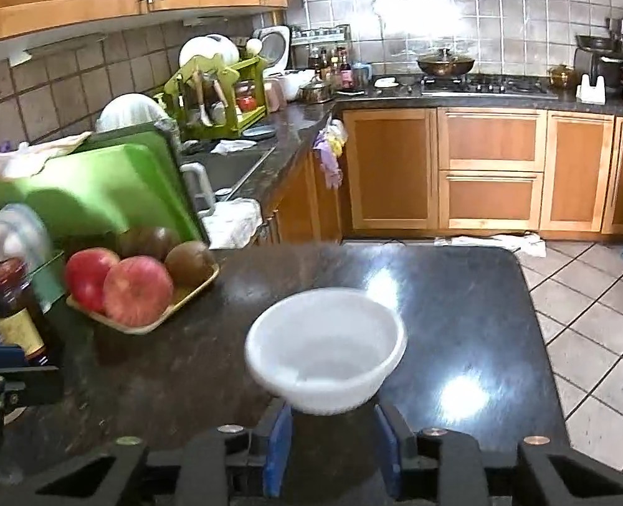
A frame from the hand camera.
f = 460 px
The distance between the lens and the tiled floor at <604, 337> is 1783 mm.
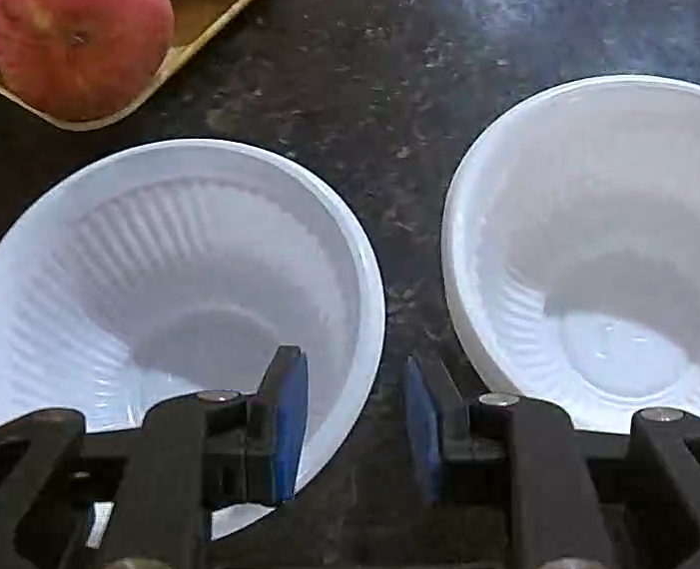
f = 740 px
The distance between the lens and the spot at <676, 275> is 255 mm.
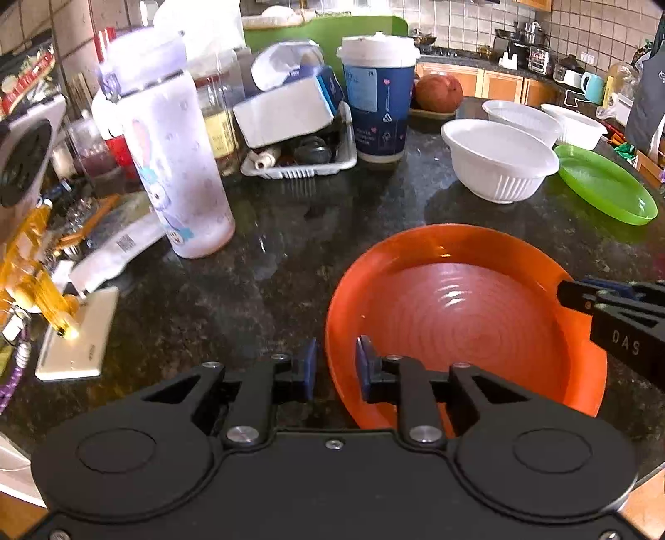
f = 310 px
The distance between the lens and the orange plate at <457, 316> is 198 mm.
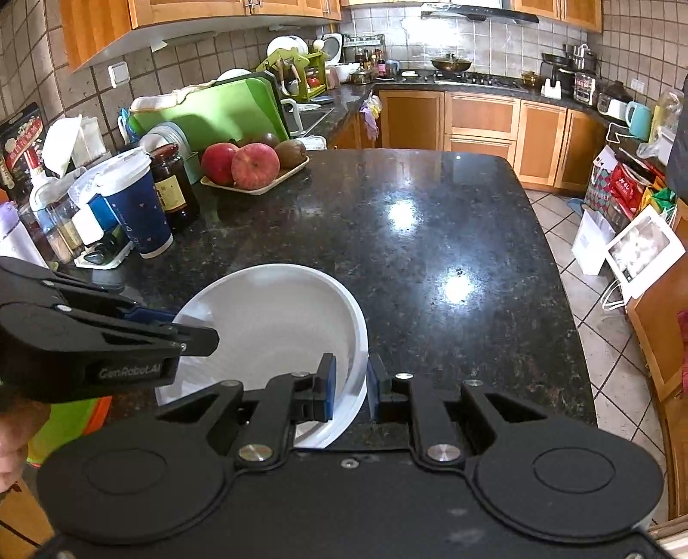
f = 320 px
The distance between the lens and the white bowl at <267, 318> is 197 mm.
